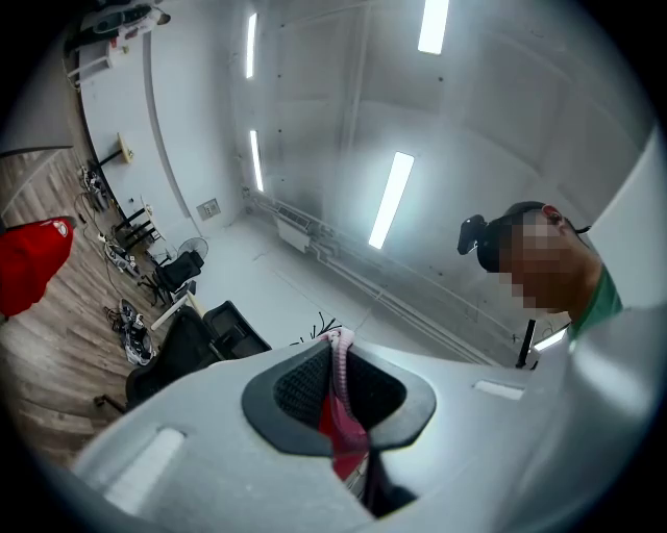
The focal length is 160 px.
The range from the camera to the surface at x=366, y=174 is 241cm.
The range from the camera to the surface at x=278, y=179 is 353cm.
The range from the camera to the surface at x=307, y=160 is 279cm.
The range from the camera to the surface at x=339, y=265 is 285cm.
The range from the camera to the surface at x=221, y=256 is 347cm.
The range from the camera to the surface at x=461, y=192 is 173cm.
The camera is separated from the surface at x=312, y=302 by 295cm.
